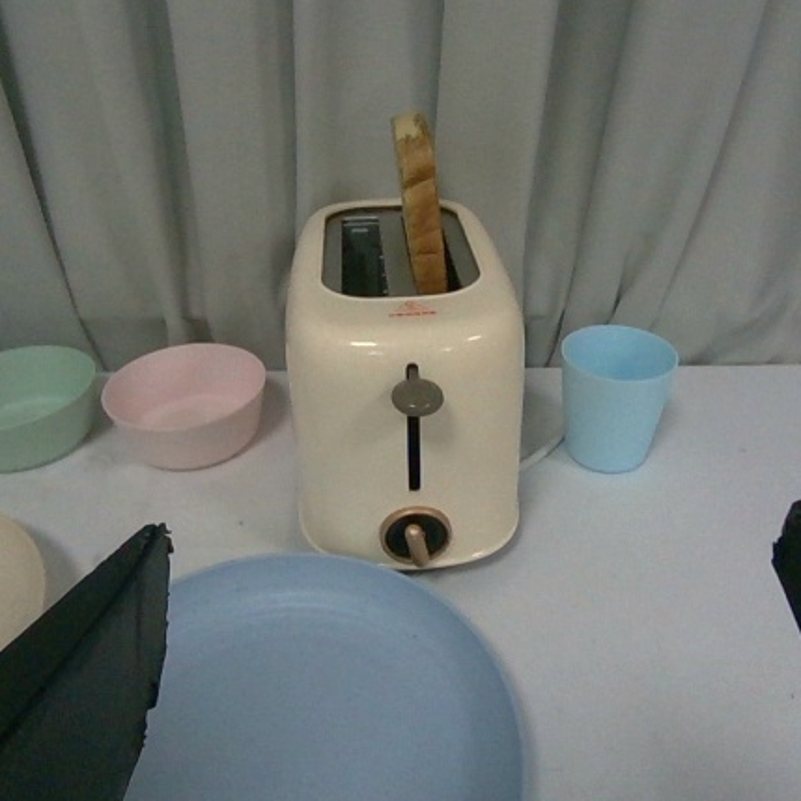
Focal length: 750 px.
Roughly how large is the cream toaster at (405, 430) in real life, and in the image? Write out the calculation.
Real size ≈ 19.4 cm
Edges: (405, 243), (405, 568)
Apparent size = 568 − 243 = 325 px
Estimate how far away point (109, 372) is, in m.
0.640
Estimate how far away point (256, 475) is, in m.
0.521
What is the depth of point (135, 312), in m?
0.603
